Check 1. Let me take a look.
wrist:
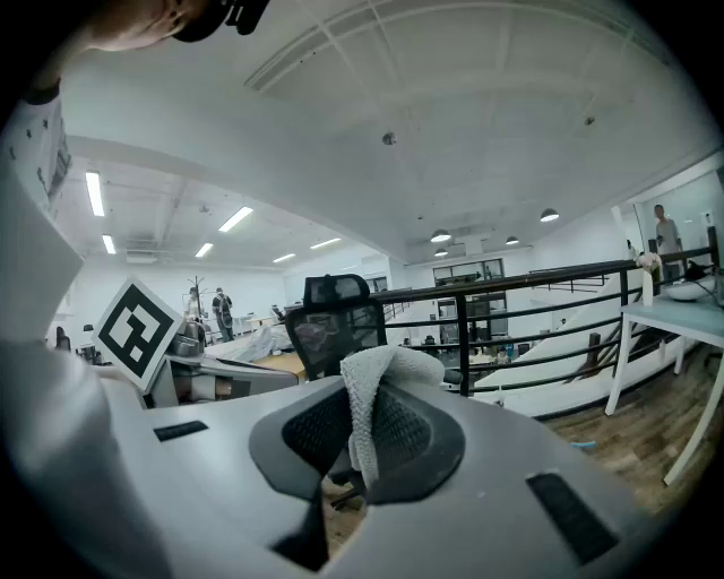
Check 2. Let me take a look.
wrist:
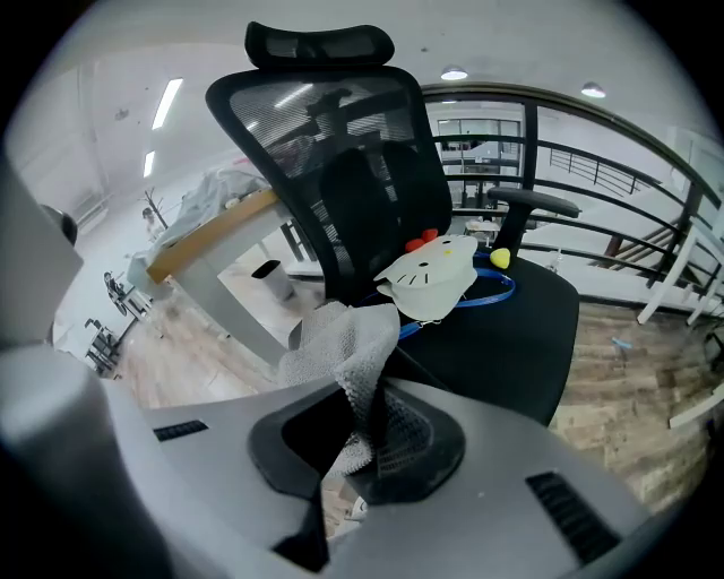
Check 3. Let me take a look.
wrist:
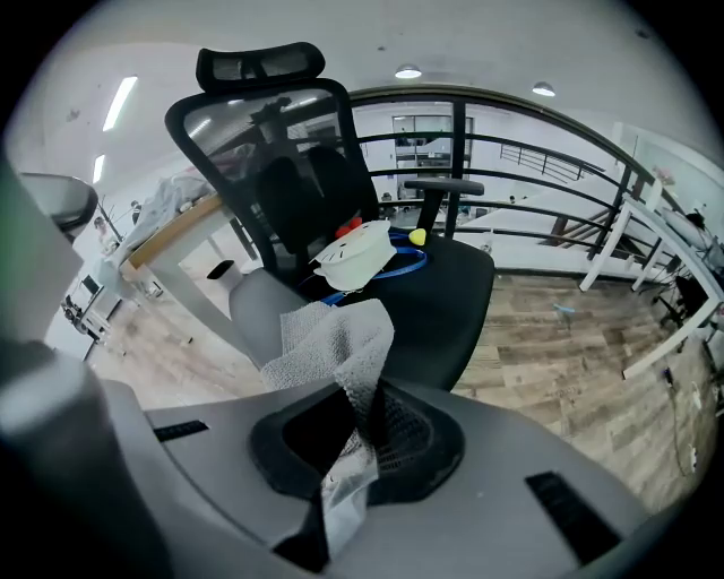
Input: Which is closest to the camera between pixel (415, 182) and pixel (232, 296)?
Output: pixel (232, 296)
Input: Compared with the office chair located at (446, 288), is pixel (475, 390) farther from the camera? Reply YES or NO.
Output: YES
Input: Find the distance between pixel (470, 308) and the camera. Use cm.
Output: 35 centimetres
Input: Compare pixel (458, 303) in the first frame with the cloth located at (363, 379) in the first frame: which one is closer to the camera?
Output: the cloth located at (363, 379) in the first frame
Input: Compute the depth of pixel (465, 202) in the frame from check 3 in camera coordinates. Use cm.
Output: 82 centimetres
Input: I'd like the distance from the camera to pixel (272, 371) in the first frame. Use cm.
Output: 16 centimetres
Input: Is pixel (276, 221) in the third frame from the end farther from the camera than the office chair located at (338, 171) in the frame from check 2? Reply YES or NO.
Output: YES
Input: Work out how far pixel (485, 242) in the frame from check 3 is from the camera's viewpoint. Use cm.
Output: 94 centimetres
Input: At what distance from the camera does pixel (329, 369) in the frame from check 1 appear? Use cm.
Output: 71 centimetres
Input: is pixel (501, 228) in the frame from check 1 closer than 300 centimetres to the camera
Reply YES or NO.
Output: NO
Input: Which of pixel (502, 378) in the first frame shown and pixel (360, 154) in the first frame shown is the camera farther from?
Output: pixel (360, 154) in the first frame shown
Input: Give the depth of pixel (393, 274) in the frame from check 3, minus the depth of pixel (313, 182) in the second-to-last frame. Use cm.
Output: 18 centimetres
